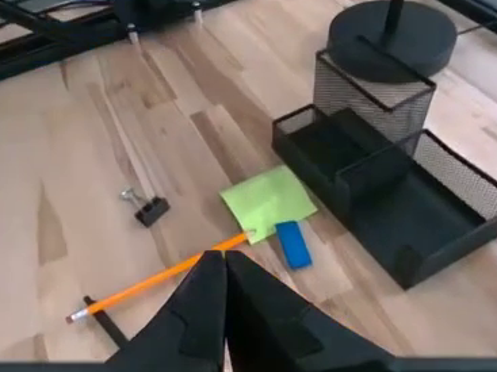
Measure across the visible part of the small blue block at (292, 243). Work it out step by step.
Real size ≈ 4.6 cm
Opposite edges: (285, 222), (301, 267)
Size in the image = √((301 - 285)² + (267 - 222)²) = 48 px
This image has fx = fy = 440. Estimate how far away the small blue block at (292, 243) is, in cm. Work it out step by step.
Distance from the camera = focal length × real size / size in the image = 440 × 4.6 / 48 = 42.2 cm
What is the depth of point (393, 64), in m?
0.406
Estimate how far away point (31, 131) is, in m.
0.571
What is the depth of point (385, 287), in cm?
37.1
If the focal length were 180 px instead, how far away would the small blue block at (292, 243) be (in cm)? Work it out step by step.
Distance from the camera = focal length × real size / size in the image = 180 × 4.6 / 48 = 17.2 cm
